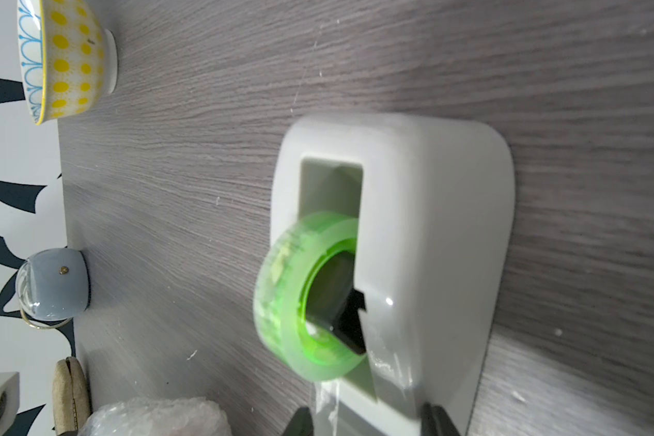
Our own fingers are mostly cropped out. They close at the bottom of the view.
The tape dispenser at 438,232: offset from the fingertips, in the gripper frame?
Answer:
Using the gripper's own axes, the move from the fingertips to the tape dispenser at 438,232 is 0.013 m right, 0.050 m up and 0.009 m forward.
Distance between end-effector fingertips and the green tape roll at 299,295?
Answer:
Around 0.040 m to the green tape roll at 299,295.
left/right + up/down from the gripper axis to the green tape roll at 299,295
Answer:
The in-plane displacement from the gripper axis to the green tape roll at 299,295 amounts to 0.021 m left and 0.032 m up.
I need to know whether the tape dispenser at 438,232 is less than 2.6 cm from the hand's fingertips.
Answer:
Nope.
